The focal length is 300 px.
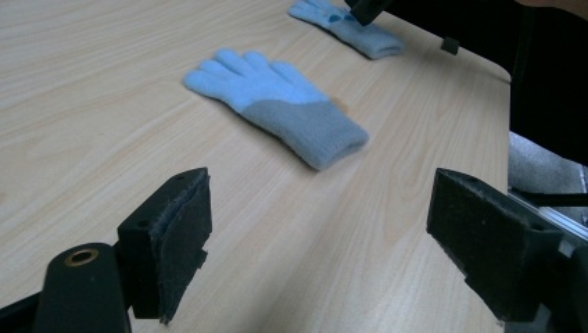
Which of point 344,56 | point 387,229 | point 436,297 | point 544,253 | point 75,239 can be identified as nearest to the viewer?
point 544,253

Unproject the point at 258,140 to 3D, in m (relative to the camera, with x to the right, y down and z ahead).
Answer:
(-0.023, -0.017, 0.199)

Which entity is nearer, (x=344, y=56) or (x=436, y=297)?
(x=436, y=297)

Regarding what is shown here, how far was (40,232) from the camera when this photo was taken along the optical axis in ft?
0.431

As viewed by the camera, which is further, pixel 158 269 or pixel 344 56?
pixel 344 56

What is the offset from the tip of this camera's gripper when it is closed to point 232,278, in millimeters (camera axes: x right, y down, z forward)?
(-38, 44, 25)

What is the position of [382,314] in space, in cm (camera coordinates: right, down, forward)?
(4.2, 7.0, 14.3)

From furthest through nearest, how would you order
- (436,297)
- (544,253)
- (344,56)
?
(344,56)
(436,297)
(544,253)

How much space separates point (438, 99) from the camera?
0.295 m

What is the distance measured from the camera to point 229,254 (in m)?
0.145

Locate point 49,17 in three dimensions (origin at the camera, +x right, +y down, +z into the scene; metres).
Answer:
(-0.190, -0.116, 0.232)

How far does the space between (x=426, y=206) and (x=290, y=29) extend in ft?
0.748

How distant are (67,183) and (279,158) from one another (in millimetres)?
114

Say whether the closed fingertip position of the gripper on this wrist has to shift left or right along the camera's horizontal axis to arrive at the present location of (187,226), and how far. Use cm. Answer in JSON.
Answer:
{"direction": "left", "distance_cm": 3.7}

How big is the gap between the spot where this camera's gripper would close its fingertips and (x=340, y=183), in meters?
0.080

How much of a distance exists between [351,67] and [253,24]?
109 millimetres

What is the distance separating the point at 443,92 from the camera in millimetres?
305

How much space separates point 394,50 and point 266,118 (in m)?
0.213

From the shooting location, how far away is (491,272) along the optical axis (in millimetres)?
72

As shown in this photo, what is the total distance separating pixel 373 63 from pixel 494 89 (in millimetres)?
148

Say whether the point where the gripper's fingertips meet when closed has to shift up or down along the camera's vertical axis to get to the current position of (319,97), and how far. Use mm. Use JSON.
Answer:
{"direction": "up", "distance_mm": 60}

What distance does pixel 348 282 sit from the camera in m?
0.150

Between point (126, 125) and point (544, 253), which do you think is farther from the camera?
point (126, 125)

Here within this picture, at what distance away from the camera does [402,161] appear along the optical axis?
220 millimetres

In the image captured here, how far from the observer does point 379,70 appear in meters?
0.305

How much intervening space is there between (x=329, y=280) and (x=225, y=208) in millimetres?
65

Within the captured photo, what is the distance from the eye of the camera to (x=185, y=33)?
26.3 cm
